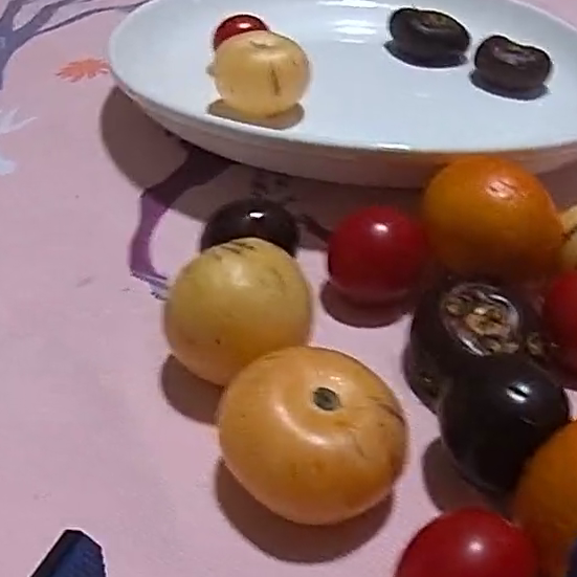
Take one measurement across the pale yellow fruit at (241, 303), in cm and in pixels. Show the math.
Real span ≈ 3.9 cm
Edge pixels: (167, 342), (301, 272)
Apparent span = sqrt((301 - 167)^2 + (342 - 272)^2) = 151 px
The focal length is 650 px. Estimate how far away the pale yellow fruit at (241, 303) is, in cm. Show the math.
Distance from the camera = focal length * real span / apparent span = 650 * 3.9 / 151 = 16.8 cm
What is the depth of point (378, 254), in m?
0.189
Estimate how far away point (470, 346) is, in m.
0.169
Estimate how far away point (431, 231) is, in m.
0.192
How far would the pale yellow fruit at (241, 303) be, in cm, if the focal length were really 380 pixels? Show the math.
Distance from the camera = focal length * real span / apparent span = 380 * 3.9 / 151 = 9.8 cm
